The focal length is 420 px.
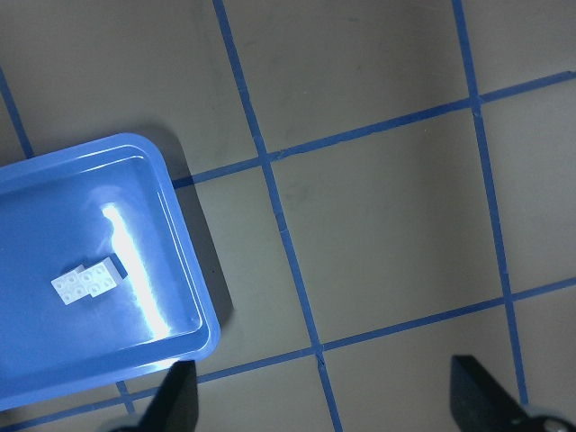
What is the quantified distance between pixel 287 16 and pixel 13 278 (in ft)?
1.40

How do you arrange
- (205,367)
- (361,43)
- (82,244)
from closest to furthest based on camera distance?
(361,43) < (82,244) < (205,367)

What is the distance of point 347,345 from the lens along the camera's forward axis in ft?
1.69

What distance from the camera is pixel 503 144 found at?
46.6 centimetres

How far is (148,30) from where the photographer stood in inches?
16.94

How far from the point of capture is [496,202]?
1.578 ft

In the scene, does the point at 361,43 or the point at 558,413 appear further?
the point at 558,413

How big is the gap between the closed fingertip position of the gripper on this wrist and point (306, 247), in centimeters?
32.7

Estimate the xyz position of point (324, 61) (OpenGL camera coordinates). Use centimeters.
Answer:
(3.6, 16.3, -44.2)

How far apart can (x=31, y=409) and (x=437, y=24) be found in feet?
2.17

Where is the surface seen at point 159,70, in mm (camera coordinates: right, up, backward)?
(-136, 153, -439)

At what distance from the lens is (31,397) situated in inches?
19.13

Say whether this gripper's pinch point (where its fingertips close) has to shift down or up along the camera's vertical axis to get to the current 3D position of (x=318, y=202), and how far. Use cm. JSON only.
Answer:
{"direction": "up", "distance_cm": 7.2}

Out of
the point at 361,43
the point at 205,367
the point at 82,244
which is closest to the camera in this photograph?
the point at 361,43

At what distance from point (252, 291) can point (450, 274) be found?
0.24 m

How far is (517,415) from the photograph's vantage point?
0.11 metres

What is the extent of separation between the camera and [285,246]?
48.5 cm

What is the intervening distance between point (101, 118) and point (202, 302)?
22.7 centimetres

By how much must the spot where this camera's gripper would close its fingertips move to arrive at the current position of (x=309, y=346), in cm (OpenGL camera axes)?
(1.2, -10.2, -35.4)

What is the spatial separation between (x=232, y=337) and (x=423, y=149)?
1.029ft

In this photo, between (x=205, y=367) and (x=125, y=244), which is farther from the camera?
(x=205, y=367)

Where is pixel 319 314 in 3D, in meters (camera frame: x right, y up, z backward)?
(0.036, -0.119, -0.505)

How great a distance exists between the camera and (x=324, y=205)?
476 mm

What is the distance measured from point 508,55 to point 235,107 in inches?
11.72

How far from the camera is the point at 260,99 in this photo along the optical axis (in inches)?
17.65

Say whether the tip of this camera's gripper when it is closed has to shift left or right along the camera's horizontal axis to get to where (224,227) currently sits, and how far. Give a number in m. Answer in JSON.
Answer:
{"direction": "left", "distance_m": 0.086}

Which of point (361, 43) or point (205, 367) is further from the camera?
point (205, 367)
